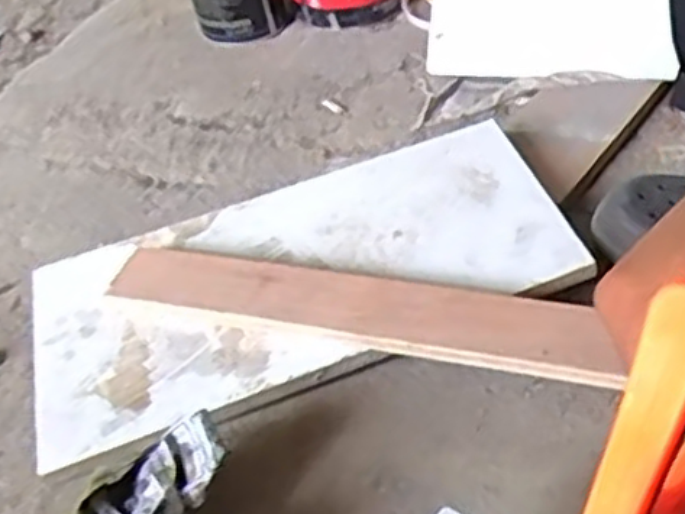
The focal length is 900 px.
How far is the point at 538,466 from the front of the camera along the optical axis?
0.615 metres

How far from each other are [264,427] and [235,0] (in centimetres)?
62.3

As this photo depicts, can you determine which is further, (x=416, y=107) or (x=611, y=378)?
(x=416, y=107)

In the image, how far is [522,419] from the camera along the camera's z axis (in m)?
0.646

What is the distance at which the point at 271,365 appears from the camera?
2.260 feet

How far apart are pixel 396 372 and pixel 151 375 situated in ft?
0.592

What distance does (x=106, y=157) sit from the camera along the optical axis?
999 millimetres

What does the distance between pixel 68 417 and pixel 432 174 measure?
0.349m

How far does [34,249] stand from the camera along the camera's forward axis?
0.894 m

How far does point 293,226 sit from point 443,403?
0.222 meters

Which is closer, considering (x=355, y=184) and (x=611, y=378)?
(x=611, y=378)

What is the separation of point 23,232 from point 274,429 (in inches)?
14.56

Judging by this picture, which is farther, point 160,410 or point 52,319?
point 52,319

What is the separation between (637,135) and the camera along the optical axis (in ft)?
2.854

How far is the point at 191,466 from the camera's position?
0.593m

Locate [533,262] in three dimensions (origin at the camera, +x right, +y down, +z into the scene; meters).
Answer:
(0.152, 0.005, 0.700)

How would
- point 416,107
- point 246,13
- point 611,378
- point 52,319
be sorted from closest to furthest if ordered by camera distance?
point 611,378, point 52,319, point 416,107, point 246,13

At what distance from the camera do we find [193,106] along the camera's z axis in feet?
3.460

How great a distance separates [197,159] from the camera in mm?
975

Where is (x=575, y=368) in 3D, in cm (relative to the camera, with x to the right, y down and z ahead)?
(16.1, 7.7, 60.2)

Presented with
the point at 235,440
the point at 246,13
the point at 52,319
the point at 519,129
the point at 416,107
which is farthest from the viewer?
the point at 246,13

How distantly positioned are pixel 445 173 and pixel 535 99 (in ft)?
0.636

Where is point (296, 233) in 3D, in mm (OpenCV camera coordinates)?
(-36, -20, 796)
